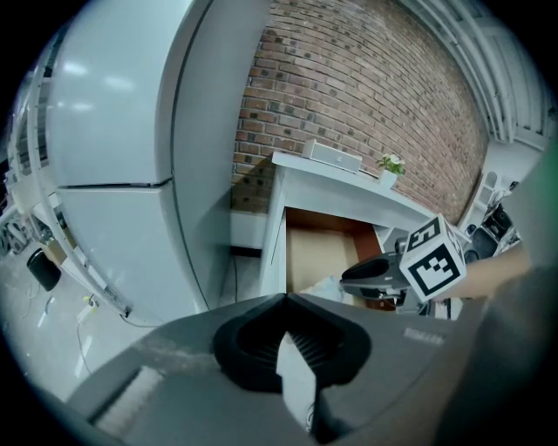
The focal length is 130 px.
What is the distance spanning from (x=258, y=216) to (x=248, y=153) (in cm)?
38.1

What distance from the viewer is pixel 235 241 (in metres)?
0.921

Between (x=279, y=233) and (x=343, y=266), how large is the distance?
0.786 ft

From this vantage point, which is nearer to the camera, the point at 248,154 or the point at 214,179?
the point at 214,179

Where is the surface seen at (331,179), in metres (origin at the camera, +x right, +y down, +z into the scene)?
(0.087, -0.086, 0.219)

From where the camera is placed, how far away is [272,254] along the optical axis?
312 millimetres

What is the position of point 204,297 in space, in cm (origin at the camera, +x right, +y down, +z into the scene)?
(-27.3, 24.7, 38.4)

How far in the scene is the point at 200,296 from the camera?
1.189ft

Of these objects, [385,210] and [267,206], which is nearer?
[385,210]

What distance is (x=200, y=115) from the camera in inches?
7.37

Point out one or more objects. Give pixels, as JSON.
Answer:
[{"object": "pale refrigerator", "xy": [112, 192]}]

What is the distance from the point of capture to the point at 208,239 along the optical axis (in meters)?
0.413

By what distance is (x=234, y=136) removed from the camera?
49.2cm

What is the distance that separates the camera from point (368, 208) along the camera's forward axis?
260mm

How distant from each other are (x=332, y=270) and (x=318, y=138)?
2.167 feet

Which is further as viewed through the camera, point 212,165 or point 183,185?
point 212,165

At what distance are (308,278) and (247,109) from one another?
0.780m

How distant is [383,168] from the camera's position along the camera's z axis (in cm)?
45.2
